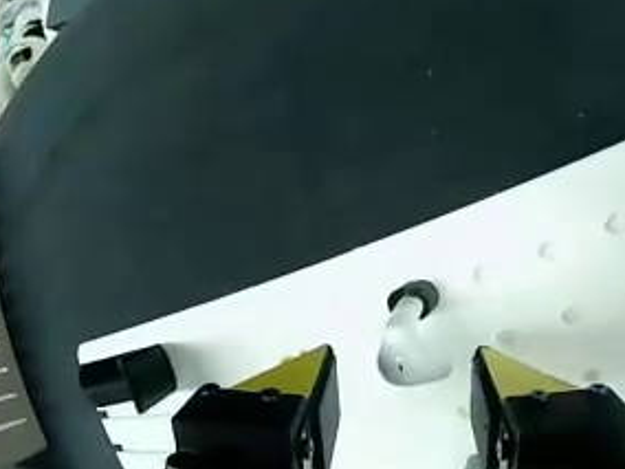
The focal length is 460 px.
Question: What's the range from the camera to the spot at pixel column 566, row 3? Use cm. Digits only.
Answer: 11.0

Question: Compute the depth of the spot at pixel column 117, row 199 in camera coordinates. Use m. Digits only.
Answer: 0.213

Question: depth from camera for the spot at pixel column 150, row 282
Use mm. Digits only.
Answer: 205

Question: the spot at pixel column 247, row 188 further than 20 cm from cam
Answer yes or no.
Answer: No

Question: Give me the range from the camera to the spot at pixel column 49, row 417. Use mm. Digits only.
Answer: 290

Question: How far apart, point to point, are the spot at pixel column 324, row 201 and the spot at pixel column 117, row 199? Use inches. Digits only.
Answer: 4.5

